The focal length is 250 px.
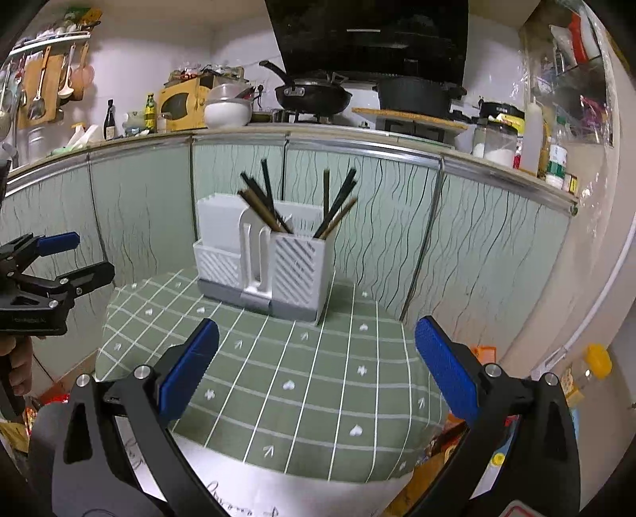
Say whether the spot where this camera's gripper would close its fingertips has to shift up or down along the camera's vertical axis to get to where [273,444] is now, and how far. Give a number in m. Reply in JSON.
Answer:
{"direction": "down", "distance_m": 0.186}

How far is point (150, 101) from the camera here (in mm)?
943

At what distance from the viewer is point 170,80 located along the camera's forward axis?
0.94m

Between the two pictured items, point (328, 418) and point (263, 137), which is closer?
point (328, 418)

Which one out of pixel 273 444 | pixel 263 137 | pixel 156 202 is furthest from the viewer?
pixel 156 202

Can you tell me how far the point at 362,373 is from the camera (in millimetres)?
325

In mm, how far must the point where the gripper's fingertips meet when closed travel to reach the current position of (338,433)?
213

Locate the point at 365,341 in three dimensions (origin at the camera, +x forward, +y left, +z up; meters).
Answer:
(0.384, -0.083, -0.146)

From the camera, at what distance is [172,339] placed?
334mm

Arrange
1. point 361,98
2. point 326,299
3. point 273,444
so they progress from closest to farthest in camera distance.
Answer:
point 273,444 < point 326,299 < point 361,98

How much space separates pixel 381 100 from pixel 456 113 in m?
0.29

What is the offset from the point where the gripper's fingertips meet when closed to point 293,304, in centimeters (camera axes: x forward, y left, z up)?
(26.6, 3.7, -4.5)

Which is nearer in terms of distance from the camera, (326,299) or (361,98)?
(326,299)

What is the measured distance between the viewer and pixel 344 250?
0.74m

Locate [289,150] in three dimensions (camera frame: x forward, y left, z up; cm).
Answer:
(68.3, 7.8, 31.2)

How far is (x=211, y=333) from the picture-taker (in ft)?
0.33

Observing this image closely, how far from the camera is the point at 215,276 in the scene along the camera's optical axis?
1.369ft

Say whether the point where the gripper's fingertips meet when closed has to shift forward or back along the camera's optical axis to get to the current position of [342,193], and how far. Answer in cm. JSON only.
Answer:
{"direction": "forward", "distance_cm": 17.2}

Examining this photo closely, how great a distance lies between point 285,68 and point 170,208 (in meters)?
0.93

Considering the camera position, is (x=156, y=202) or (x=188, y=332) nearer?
(x=188, y=332)

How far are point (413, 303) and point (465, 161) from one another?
434mm

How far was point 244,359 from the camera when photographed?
327mm

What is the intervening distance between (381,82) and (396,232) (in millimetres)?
587

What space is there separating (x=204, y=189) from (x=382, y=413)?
3.081 feet

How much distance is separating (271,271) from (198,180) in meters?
0.73

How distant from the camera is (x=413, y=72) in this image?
0.67 metres

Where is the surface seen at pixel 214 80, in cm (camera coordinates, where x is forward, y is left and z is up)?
(88.4, 48.6, 83.8)
